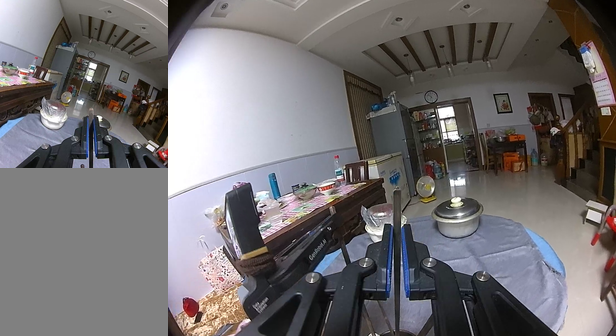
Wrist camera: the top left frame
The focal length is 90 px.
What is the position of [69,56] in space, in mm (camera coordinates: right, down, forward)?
(-483, -926, 2988)

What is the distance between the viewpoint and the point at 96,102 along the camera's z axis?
475.4 centimetres

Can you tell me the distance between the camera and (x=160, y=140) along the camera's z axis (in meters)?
1.398

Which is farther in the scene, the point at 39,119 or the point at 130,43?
the point at 130,43

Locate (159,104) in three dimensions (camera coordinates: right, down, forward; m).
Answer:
(2.849, 0.692, 2.620)

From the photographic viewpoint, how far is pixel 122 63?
473.2 cm

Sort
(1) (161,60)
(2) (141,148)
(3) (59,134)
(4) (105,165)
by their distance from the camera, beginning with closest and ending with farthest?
(2) (141,148) < (4) (105,165) < (3) (59,134) < (1) (161,60)

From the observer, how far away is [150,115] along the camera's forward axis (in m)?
2.634

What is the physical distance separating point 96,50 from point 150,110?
383.9 cm

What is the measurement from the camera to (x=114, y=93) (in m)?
4.137

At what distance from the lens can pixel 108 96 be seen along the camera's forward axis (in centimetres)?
440.2

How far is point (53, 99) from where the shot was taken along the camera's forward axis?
8.366 ft

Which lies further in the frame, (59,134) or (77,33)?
(77,33)

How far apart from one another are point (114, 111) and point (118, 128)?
71.15 inches

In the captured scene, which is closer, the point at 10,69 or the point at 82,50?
the point at 10,69

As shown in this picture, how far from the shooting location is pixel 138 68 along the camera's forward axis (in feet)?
15.331

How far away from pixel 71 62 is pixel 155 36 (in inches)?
108.05

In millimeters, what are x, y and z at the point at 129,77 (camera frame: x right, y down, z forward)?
(2498, -394, 4747)

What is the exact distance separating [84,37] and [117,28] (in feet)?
6.179

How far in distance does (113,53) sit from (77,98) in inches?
116.04

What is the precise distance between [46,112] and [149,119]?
3.526 m

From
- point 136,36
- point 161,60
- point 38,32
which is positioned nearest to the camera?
point 38,32

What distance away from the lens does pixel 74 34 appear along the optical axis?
389.9 cm
